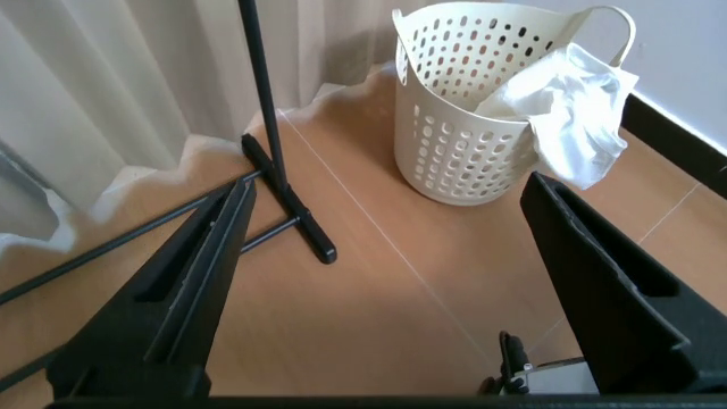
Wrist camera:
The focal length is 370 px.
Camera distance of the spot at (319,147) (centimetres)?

100.9 centimeters

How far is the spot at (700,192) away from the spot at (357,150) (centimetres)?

94.0 centimeters

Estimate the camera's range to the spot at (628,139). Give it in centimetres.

109.5 centimeters

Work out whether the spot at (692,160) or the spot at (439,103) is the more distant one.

the spot at (692,160)

